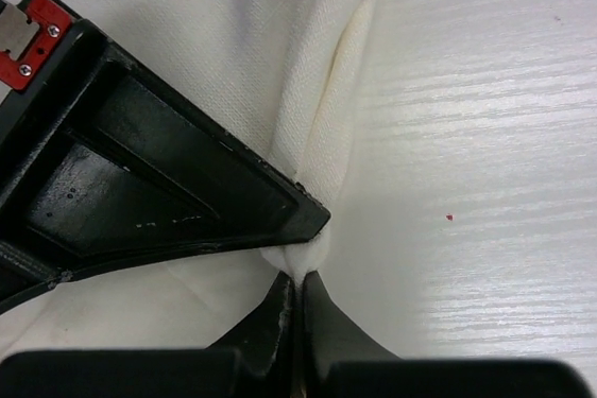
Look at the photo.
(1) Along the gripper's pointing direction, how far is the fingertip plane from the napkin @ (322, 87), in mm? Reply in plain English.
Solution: The approach-axis offset between the TCP and the napkin @ (322, 87) is 51 mm.
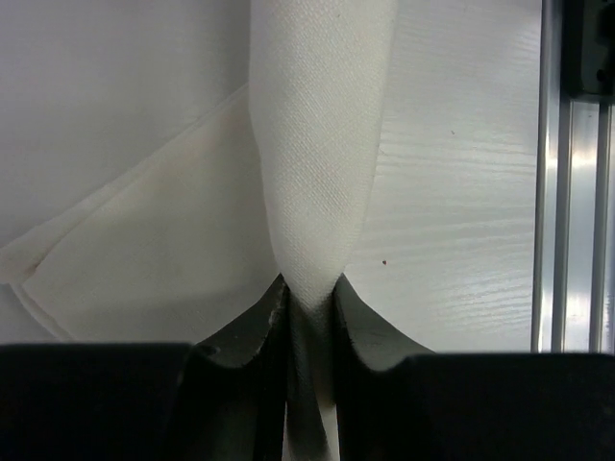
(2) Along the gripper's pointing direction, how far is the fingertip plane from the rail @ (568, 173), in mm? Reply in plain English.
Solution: The approach-axis offset between the TCP and the rail @ (568, 173) is 75 mm.
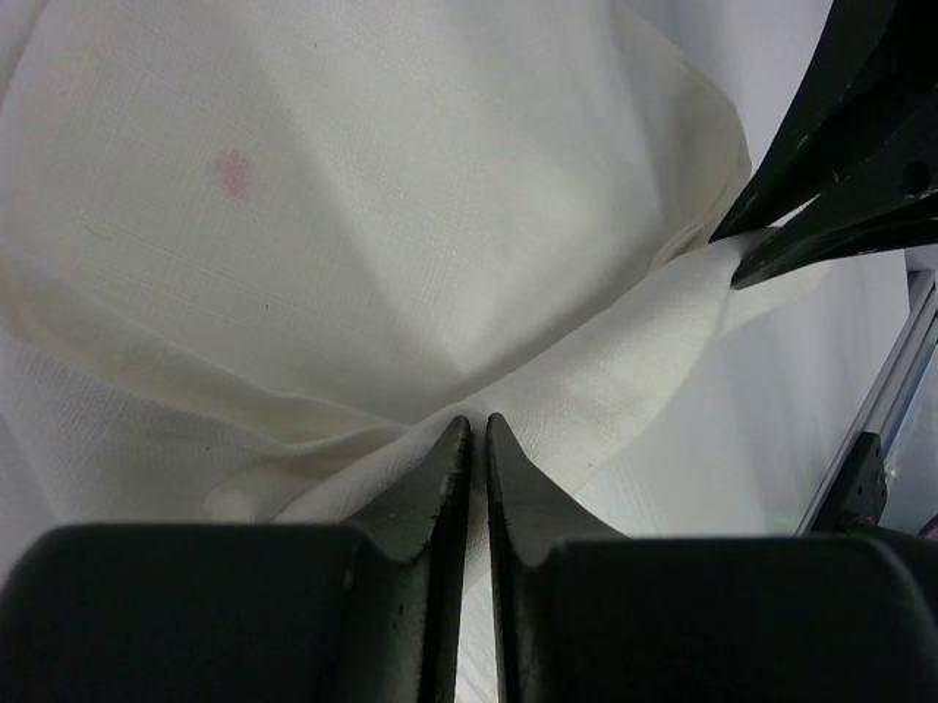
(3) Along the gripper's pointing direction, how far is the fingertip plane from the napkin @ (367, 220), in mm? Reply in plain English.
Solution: The approach-axis offset between the TCP and the napkin @ (367, 220) is 38 mm.
